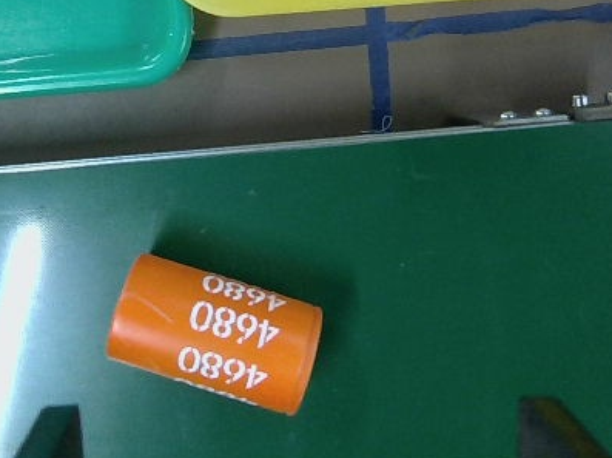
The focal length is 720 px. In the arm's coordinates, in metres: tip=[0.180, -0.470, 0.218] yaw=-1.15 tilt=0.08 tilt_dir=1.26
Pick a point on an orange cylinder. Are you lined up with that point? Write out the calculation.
Orange cylinder: pixel (219, 335)
Spot straight below the gripper: (290, 269)
Gap right in the image ≈ -0.029 m
Gap up in the image ≈ -0.020 m
Image right, in the arm's axes = (cos(yaw), sin(yaw)) = (cos(-1.15), sin(-1.15)) = (0.408, -0.913)
Image up, in the arm's axes = (-sin(yaw), cos(yaw)) = (0.913, 0.408)
Move = gap right × image right + gap up × image up = -0.029 × (0.408, -0.913) + (-0.020) × (0.913, 0.408) = (-0.030, 0.018) m
Target = tip + move = (0.180, -0.470) + (-0.030, 0.018) = (0.150, -0.452) m
Length of the move = √((-0.030)² + 0.018²) = 0.035 m
Lined up (within 0.02 m)? 0.035 ≥ 0.02, so no
